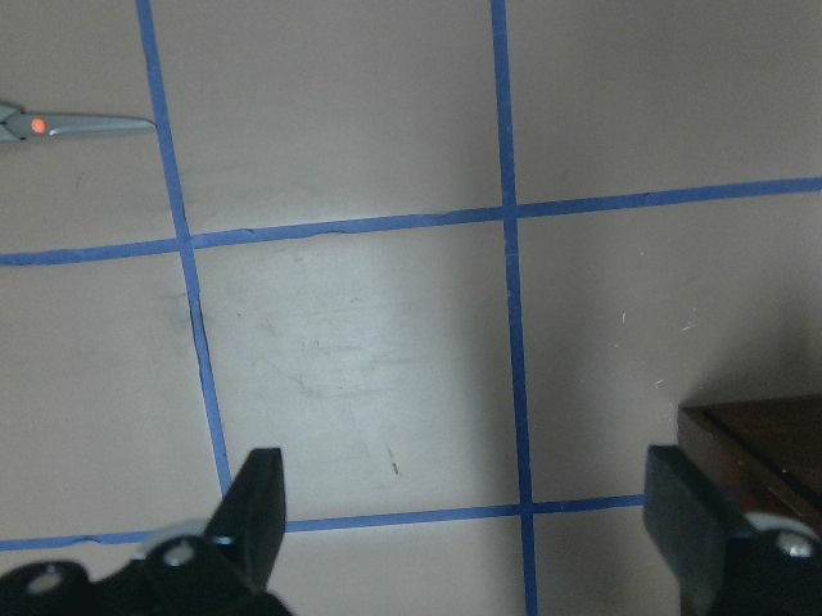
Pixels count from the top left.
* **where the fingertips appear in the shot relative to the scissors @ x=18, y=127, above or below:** below
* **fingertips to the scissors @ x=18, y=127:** 426 mm
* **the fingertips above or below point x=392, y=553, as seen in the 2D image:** above
